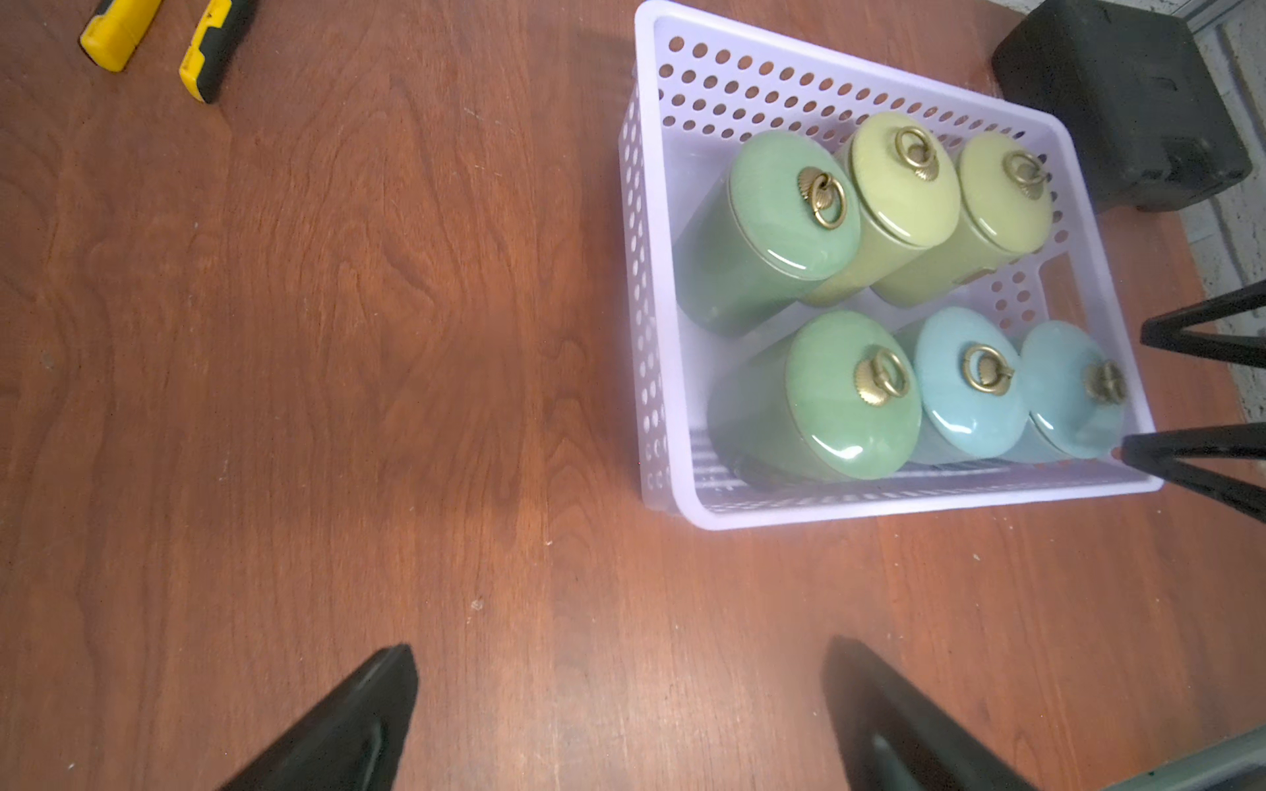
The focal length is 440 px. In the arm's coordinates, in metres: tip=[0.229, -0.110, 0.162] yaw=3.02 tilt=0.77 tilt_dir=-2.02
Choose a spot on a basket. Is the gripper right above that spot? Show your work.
Basket: pixel (732, 80)
Where the gripper would land: (540, 576)
Gap right in the image ≈ 0.103 m
Gap up in the image ≈ 0.280 m
Image right, in the arm's axes = (cos(yaw), sin(yaw)) = (cos(3.02), sin(3.02)) = (-0.993, 0.121)
Image up, in the arm's axes = (-sin(yaw), cos(yaw)) = (-0.121, -0.993)
Move = gap right × image right + gap up × image up = 0.103 × (-0.993, 0.121) + 0.280 × (-0.121, -0.993) = (-0.136, -0.266) m
Goal = tip + move = (0.229, -0.110) + (-0.136, -0.266) = (0.093, -0.376) m
Distance to move = √((-0.136)² + (-0.266)²) = 0.299 m
Lined up (within 0.02 m)? 0.299 ≥ 0.02, so no
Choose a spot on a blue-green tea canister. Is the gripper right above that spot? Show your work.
Blue-green tea canister: pixel (964, 358)
Where the gripper would land: (540, 576)
Gap right in the image ≈ 0.205 m
Gap up in the image ≈ 0.102 m
Image right, in the arm's axes = (cos(yaw), sin(yaw)) = (cos(3.02), sin(3.02)) = (-0.993, 0.121)
Image up, in the arm's axes = (-sin(yaw), cos(yaw)) = (-0.121, -0.993)
Move = gap right × image right + gap up × image up = 0.205 × (-0.993, 0.121) + 0.102 × (-0.121, -0.993) = (-0.216, -0.076) m
Goal = tip + move = (0.229, -0.110) + (-0.216, -0.076) = (0.013, -0.186) m
Distance to move = √((-0.216)² + (-0.076)²) = 0.229 m
Lined up (within 0.02 m)? 0.229 ≥ 0.02, so no
